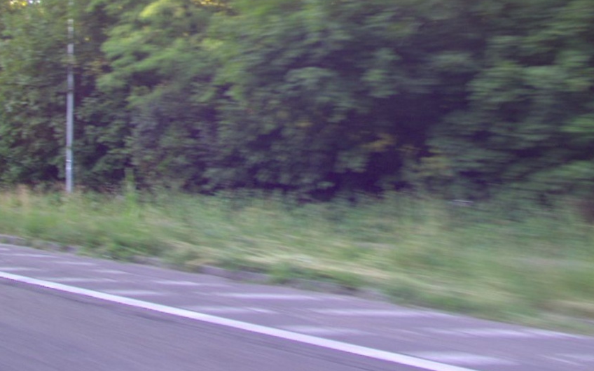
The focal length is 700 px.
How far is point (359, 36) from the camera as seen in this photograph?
13.7 meters

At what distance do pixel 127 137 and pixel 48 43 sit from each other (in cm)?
527

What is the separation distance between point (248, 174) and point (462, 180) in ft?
20.3

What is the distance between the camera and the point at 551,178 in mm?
12675

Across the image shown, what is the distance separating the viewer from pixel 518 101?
13133mm

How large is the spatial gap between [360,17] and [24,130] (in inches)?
588

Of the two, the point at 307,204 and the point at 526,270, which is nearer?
the point at 526,270

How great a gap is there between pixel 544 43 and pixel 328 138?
5377 millimetres

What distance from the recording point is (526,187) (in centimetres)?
1339

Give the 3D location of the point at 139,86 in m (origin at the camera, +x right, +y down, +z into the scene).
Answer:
(-5.28, -3.23, 23.01)

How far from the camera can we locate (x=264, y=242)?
37.2 feet

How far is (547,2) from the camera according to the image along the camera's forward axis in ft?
41.8

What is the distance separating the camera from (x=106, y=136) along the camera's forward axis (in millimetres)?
22970

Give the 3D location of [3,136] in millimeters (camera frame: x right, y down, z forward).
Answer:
(-10909, -1738, 25289)

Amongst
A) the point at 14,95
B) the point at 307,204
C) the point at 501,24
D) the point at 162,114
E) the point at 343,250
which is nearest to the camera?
the point at 343,250

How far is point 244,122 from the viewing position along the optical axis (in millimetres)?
17502

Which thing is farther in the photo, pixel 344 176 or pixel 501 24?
pixel 344 176

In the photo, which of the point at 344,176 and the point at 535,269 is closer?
the point at 535,269

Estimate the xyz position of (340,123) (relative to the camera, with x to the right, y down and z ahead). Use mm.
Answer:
(959, -1376, 15888)

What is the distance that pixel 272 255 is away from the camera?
11.0 m

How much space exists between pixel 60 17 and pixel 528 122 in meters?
16.6

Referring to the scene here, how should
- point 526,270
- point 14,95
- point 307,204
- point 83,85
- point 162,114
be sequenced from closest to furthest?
point 526,270
point 307,204
point 162,114
point 83,85
point 14,95

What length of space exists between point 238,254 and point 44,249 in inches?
183
